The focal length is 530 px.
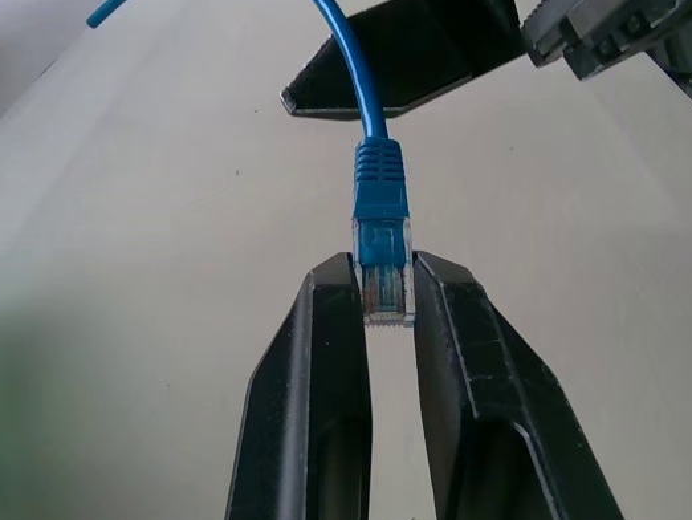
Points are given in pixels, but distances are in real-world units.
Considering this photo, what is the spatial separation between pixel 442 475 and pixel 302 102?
9.8 cm

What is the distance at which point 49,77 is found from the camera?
1.063ft

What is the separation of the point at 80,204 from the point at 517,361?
22.2cm

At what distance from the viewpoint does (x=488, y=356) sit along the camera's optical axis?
2.64 inches

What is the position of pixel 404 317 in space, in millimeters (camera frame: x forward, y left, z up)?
(93, -10, -10)

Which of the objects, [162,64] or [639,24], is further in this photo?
[162,64]

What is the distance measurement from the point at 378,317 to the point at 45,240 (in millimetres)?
182

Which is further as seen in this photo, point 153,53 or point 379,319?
point 153,53

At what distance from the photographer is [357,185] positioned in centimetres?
10.3

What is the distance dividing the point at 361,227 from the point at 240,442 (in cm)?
4.8

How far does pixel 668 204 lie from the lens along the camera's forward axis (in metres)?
0.220

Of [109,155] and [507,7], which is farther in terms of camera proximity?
[109,155]

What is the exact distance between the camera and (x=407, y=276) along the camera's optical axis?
0.096 metres

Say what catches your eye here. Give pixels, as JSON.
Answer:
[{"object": "blue cable", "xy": [379, 190]}]

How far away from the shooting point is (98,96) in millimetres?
306

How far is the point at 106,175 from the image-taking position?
0.248 m

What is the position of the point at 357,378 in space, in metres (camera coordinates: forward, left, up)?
(0.064, -0.001, -0.014)

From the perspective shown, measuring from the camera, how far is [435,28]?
0.464 feet
